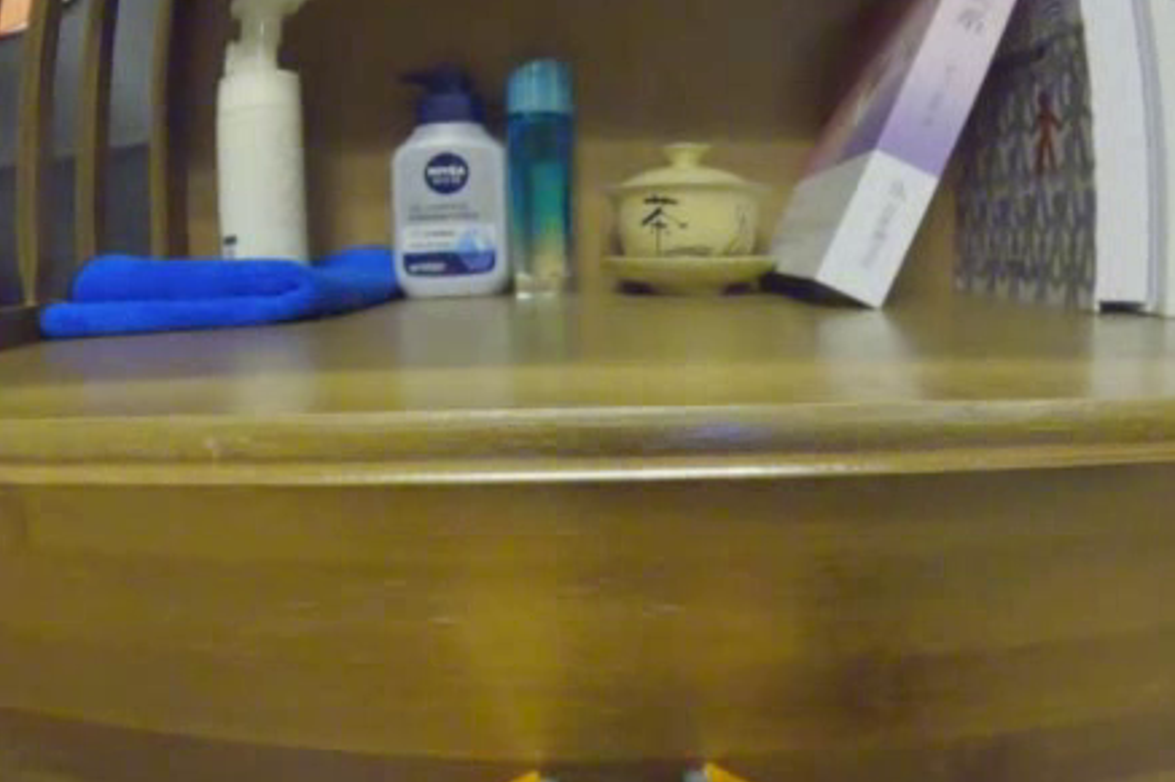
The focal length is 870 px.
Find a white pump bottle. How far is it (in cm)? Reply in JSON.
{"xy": [264, 133], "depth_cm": 37.7}
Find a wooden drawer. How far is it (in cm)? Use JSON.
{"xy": [600, 646], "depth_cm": 13.1}
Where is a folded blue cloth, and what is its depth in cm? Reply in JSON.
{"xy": [194, 291], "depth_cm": 33.3}
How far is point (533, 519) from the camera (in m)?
0.126
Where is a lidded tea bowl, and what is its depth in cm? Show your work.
Pixel: (689, 208)
Endpoints: (613, 216), (763, 222)
Span in pixels = sqrt((763 - 613)^2 + (222 - 216)^2) = 150 px
Physical span: about 7.2 cm
Distance from the camera = focal length * physical span / span in pixels = 870 * 7.2 / 150 = 41.8 cm
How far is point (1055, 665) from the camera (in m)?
0.133
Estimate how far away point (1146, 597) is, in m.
0.130
